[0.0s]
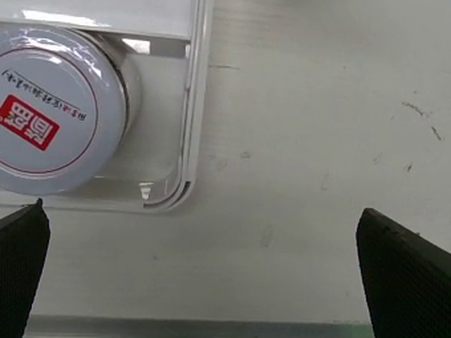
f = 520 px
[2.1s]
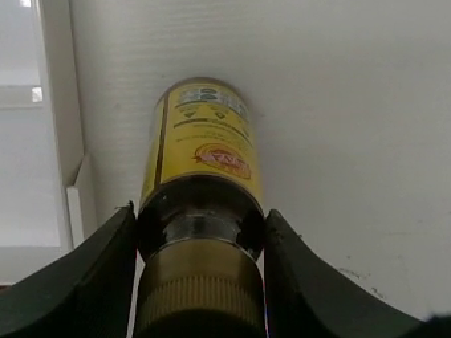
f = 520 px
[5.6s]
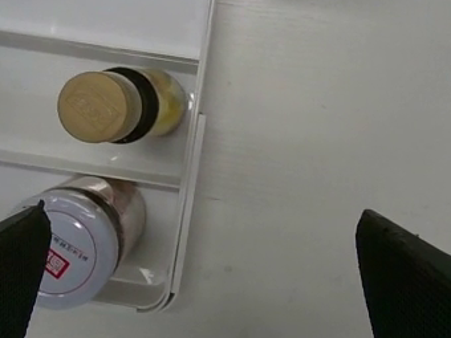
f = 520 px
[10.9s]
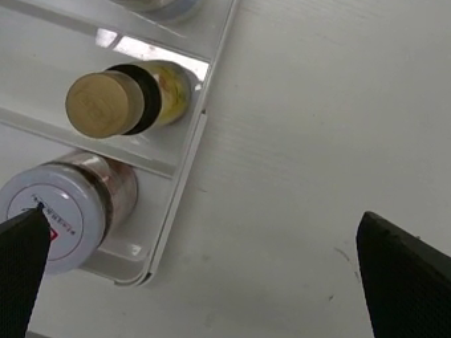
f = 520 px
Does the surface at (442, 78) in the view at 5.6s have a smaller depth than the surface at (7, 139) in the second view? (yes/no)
no
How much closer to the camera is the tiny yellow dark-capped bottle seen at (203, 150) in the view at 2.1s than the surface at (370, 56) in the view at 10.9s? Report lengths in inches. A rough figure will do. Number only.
8
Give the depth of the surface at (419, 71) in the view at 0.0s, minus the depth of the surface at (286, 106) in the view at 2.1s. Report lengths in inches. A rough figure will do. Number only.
2
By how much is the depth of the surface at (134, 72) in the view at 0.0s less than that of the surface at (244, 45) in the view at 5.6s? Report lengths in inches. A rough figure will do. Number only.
3
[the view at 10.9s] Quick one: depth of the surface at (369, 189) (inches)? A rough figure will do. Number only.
15
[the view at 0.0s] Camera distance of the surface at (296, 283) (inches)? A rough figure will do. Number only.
13
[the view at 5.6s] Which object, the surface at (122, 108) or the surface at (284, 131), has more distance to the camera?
surface at (284, 131)
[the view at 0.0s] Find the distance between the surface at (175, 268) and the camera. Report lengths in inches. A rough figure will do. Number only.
12
